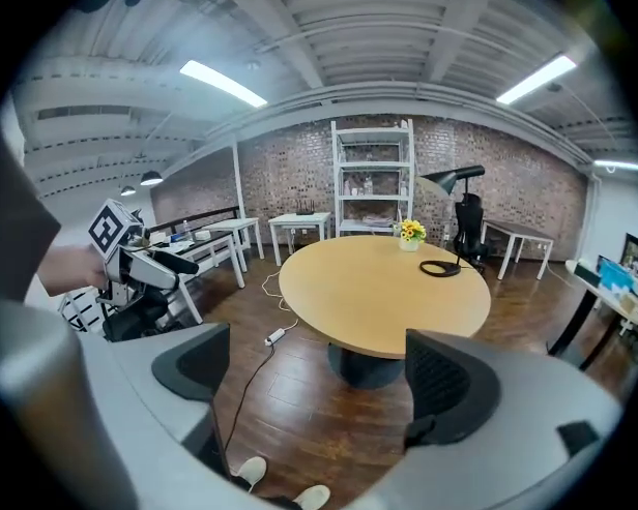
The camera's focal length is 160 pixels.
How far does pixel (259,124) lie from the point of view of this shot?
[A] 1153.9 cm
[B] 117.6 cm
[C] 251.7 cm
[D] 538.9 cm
[C] 251.7 cm
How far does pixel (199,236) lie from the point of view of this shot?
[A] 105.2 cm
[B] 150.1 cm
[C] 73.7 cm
[B] 150.1 cm
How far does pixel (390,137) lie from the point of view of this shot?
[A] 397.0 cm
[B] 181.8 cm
[B] 181.8 cm
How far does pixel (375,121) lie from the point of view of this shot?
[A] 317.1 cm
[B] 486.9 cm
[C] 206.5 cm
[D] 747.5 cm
[C] 206.5 cm
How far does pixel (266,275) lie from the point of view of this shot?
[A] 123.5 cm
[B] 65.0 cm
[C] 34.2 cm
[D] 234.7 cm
[D] 234.7 cm
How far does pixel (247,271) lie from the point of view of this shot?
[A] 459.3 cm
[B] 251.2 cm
[B] 251.2 cm
